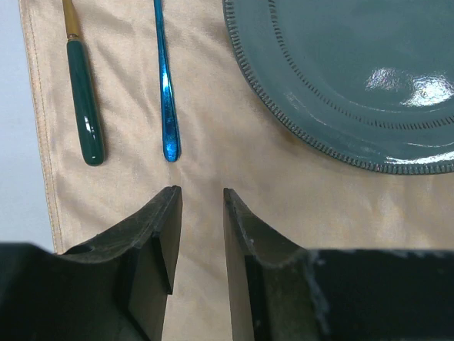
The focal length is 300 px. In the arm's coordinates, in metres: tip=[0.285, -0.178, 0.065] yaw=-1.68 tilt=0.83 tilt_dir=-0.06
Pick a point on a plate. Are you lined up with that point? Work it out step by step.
Plate: at (345, 52)
Spot straight below the gripper: (209, 178)
Offset right in the image ≈ 0.083 m
Offset up in the image ≈ 0.080 m
Image right, in the arm's axes = (cos(yaw), sin(yaw)) = (cos(-1.68), sin(-1.68)) = (-0.109, -0.994)
Image up, in the arm's axes = (-sin(yaw), cos(yaw)) = (0.994, -0.109)
Move = offset right · image right + offset up · image up = 0.083 · (-0.109, -0.994) + 0.080 · (0.994, -0.109) = (0.070, -0.091) m
Goal = tip + move = (0.285, -0.178) + (0.070, -0.091) = (0.355, -0.269) m
Distance to move = √(0.070² + (-0.091)²) = 0.115 m
Lined up (within 0.02 m)? 0.115 ≥ 0.02, so no
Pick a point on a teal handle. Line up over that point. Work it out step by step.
Teal handle: at (83, 96)
Spot straight below the gripper: (209, 178)
Offset right in the image ≈ -0.079 m
Offset up in the image ≈ 0.054 m
Image right, in the arm's axes = (cos(yaw), sin(yaw)) = (cos(-1.68), sin(-1.68)) = (-0.109, -0.994)
Image up, in the arm's axes = (-sin(yaw), cos(yaw)) = (0.994, -0.109)
Move = offset right · image right + offset up · image up = -0.079 · (-0.109, -0.994) + 0.054 · (0.994, -0.109) = (0.062, 0.073) m
Goal = tip + move = (0.285, -0.178) + (0.062, 0.073) = (0.347, -0.105) m
Distance to move = √(0.062² + 0.073²) = 0.096 m
Lined up before moving (within 0.02 m)? 0.096 ≥ 0.02, so no
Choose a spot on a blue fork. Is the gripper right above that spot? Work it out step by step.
Blue fork: at (171, 136)
Spot straight below the gripper: (209, 178)
Offset right in the image ≈ -0.024 m
Offset up in the image ≈ 0.029 m
Image right, in the arm's axes = (cos(yaw), sin(yaw)) = (cos(-1.68), sin(-1.68)) = (-0.109, -0.994)
Image up, in the arm's axes = (-sin(yaw), cos(yaw)) = (0.994, -0.109)
Move = offset right · image right + offset up · image up = -0.024 · (-0.109, -0.994) + 0.029 · (0.994, -0.109) = (0.031, 0.021) m
Goal = tip + move = (0.285, -0.178) + (0.031, 0.021) = (0.316, -0.157) m
Distance to move = √(0.031² + 0.021²) = 0.037 m
Lined up (within 0.02 m)? 0.037 ≥ 0.02, so no
